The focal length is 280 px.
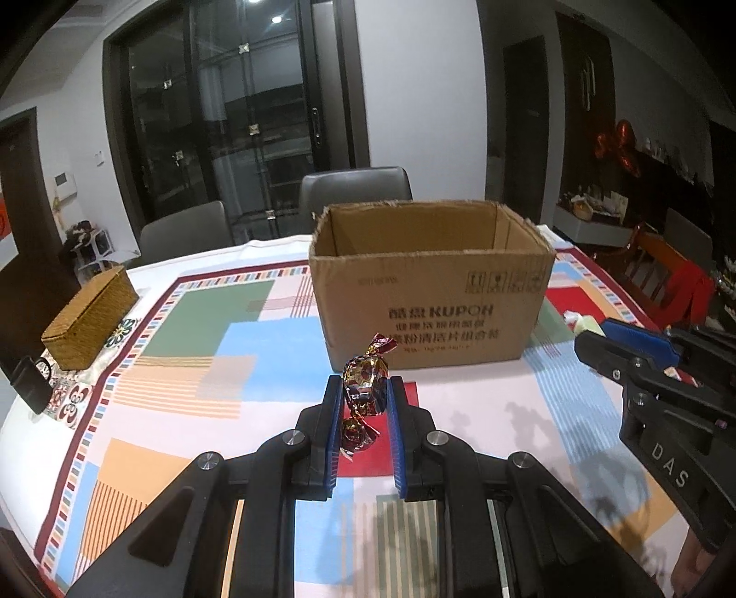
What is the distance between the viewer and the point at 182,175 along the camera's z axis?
51.24 inches

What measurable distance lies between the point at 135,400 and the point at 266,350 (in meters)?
0.221

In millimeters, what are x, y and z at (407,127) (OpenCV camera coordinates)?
(199, -855, 1091)

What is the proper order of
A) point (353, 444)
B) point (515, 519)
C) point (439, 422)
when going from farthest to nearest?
point (439, 422) > point (353, 444) > point (515, 519)

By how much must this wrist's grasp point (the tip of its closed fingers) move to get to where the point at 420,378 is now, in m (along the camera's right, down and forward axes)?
(0.061, 0.037, 0.171)

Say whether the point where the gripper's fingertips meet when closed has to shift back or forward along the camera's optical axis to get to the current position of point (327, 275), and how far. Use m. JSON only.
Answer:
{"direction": "forward", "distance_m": 0.105}

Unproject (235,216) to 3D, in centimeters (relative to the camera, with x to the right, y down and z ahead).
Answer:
(-76.5, -57.0, 148.2)

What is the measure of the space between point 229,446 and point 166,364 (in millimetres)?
199

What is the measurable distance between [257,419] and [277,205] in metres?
1.424

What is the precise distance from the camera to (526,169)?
2.388 metres

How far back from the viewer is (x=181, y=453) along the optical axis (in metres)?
0.235

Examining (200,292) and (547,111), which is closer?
(200,292)

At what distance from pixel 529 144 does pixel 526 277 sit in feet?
10.027

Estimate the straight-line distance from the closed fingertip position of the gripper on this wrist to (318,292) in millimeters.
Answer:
135

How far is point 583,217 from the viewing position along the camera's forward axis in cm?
162.6

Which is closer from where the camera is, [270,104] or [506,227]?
[506,227]

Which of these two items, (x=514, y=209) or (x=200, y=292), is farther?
(x=514, y=209)

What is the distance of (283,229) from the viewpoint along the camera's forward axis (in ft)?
5.068

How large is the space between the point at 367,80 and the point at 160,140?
1.266 m

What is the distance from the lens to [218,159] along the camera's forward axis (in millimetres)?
1252

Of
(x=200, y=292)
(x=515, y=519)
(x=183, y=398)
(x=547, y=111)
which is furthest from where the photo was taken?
(x=547, y=111)

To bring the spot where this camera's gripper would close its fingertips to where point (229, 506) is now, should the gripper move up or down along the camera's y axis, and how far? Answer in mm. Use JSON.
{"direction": "down", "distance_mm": 21}

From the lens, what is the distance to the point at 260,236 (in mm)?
1567

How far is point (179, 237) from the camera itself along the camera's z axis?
73.0 cm

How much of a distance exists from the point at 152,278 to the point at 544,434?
886 millimetres

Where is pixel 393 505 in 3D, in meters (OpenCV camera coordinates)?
(0.024, 0.161, 0.196)

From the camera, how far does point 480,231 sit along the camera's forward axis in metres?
0.348
